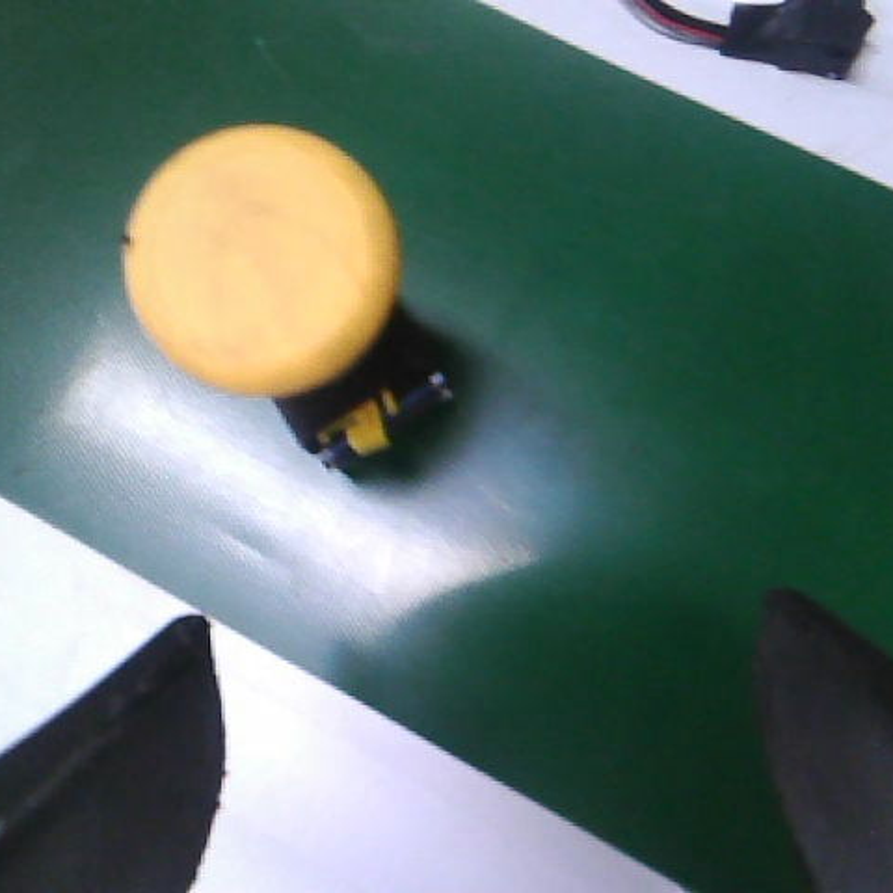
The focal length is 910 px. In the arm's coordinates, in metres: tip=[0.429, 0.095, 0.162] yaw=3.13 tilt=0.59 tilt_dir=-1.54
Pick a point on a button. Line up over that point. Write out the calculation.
Button: pixel (263, 257)
Going straight down, the gripper lands at: (510, 664)
Error right in the picture ≈ -0.028 m
Error up in the picture ≈ 0.051 m
Picture right, in the arm's axes = (cos(yaw), sin(yaw)) = (cos(3.13), sin(3.13)) = (-1.000, 0.012)
Picture up, in the arm's axes = (-sin(yaw), cos(yaw)) = (-0.012, -1.000)
Move = error right · picture right + error up · picture up = -0.028 · (-1.000, 0.012) + 0.051 · (-0.012, -1.000) = (0.027, -0.051) m
Goal = tip + move = (0.429, 0.095) + (0.027, -0.051) = (0.456, 0.044) m
Distance to move = √(0.027² + (-0.051)²) = 0.058 m
Lined up to begin with (within 0.02 m)? 0.058 ≥ 0.02, so no
